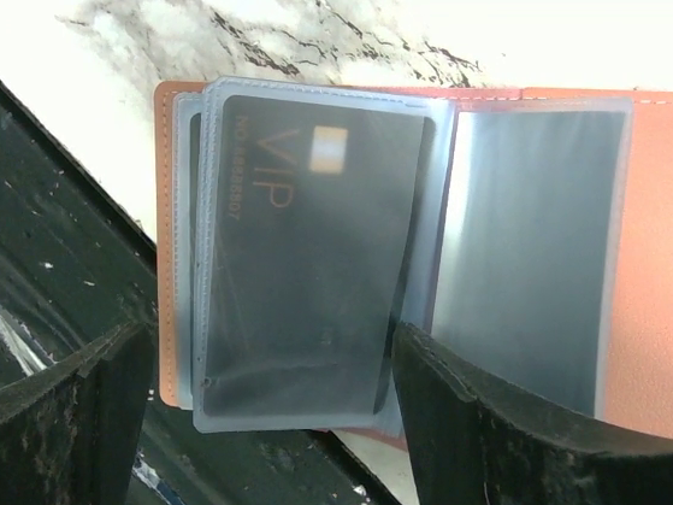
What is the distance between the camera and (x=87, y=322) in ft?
0.592

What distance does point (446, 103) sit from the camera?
0.134 m

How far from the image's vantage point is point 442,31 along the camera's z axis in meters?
0.139

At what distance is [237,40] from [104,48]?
4.6 centimetres

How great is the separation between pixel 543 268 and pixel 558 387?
0.032 metres

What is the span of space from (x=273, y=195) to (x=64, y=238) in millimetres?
91

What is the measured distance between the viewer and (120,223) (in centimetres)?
17.2

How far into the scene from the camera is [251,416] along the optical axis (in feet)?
0.487

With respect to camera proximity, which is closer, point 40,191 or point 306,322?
point 306,322

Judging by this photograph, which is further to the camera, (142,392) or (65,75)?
(65,75)

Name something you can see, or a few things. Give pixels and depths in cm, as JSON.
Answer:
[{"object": "credit cards", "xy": [306, 241], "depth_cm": 13.8}]

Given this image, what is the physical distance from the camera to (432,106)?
0.132 meters

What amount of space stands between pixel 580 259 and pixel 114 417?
0.380 feet

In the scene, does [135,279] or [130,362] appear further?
[135,279]

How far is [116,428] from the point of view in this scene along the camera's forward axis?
0.113 metres

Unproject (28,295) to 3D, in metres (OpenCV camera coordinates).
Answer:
(-0.114, 0.016, 0.183)

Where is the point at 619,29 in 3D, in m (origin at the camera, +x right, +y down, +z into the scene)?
(0.067, -0.053, 0.131)

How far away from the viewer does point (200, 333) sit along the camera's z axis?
14.3cm
